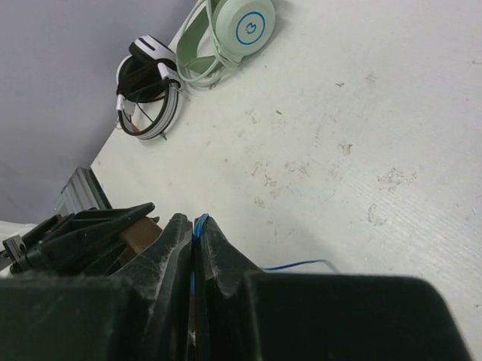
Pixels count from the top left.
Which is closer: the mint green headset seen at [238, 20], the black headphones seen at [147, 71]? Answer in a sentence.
Of the two, the mint green headset seen at [238, 20] and the black headphones seen at [147, 71], the one nearest the camera is the mint green headset.
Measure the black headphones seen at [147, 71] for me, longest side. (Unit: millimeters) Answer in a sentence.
Lengthwise, the black headphones seen at [147, 71] comes in at around 204 millimeters.
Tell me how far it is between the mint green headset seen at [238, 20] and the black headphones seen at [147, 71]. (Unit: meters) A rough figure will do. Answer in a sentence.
The black headphones seen at [147, 71] lies at a distance from the mint green headset seen at [238, 20] of about 0.22 meters.
